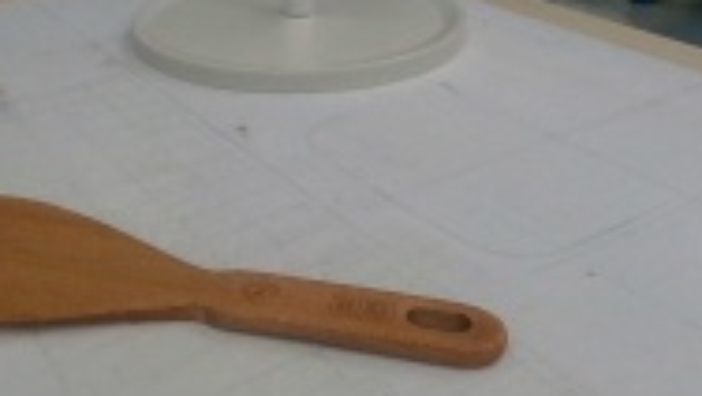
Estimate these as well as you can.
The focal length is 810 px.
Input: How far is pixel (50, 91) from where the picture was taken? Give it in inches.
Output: 17 in
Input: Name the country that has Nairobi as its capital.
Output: Nairobi is the capital of Kenya.
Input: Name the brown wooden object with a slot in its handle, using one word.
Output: Spatula
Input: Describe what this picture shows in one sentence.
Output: A wooden spatula lies on a white surface with faint lines drawn on it, near the round, pale base of another object.
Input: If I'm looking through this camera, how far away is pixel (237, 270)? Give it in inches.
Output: 11 in
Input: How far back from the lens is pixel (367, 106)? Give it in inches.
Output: 16 in
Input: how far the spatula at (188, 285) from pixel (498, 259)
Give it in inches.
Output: 4 in
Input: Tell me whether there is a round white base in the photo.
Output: Yes, there is.
